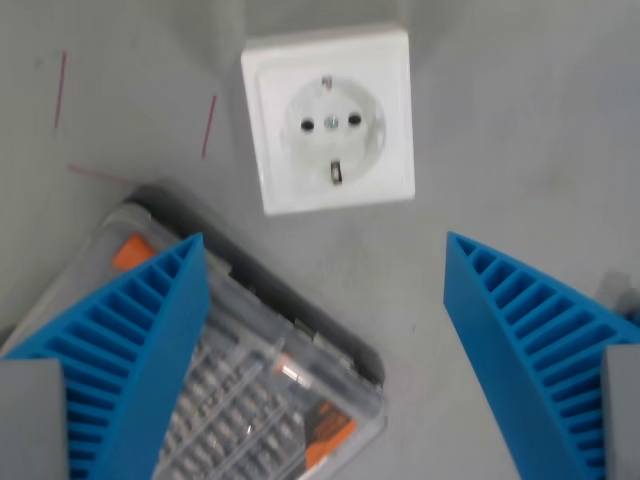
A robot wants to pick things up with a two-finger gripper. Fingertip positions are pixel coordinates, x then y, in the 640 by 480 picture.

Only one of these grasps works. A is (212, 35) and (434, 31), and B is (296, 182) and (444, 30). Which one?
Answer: A

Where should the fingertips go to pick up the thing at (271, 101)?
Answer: [[231, 125], [427, 103]]

